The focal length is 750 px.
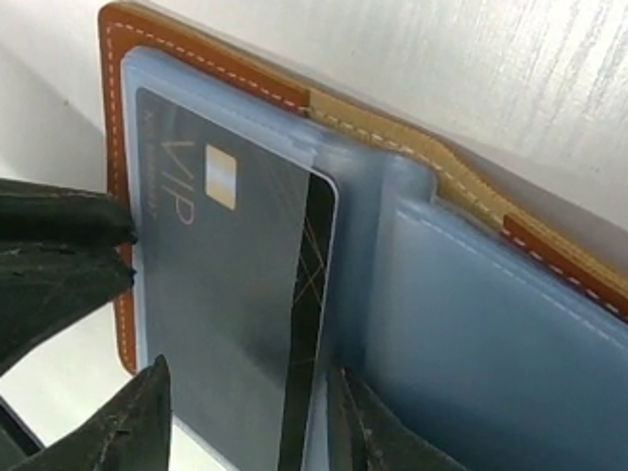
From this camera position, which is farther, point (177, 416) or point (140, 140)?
point (177, 416)

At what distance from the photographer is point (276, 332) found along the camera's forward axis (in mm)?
148

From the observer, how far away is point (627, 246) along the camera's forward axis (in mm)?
106

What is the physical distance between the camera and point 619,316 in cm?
10.5

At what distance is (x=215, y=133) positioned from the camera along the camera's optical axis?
0.459 ft

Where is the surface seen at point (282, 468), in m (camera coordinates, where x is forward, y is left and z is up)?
(0.165, 0.007, -0.052)

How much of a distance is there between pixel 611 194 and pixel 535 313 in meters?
0.019

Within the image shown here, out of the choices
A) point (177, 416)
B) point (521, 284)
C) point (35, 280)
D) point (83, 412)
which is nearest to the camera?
point (521, 284)

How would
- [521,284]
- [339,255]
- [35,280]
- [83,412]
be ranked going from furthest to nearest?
[83,412]
[35,280]
[339,255]
[521,284]

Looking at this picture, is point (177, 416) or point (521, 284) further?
point (177, 416)

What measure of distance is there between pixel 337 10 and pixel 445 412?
0.224 feet

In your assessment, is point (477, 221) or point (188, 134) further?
point (188, 134)

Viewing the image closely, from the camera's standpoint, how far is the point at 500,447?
119mm

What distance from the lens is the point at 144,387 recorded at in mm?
127

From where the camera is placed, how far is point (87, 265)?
0.516 feet

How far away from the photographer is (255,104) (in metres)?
0.135

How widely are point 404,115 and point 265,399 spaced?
0.070 metres

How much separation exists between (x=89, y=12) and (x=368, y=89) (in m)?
0.078

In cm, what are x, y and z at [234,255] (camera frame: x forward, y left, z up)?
(14.8, 1.6, -0.4)

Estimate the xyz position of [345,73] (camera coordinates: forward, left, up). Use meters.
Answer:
(0.127, -0.005, 0.027)

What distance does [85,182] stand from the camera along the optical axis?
199 mm

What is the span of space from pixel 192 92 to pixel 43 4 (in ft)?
0.213
